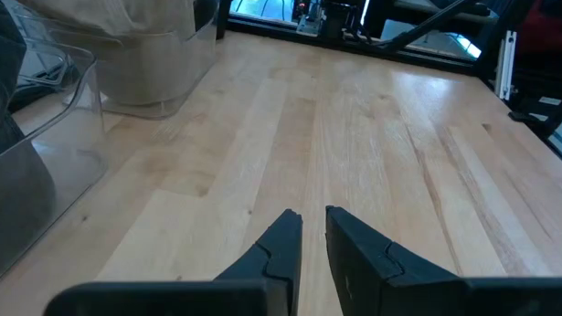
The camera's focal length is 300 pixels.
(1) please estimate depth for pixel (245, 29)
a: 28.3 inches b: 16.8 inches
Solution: a
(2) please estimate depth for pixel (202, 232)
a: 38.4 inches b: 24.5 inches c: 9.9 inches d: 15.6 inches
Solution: c
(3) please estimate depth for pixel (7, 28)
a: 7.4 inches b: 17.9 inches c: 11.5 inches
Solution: a
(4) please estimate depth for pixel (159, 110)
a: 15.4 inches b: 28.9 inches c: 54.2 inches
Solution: a
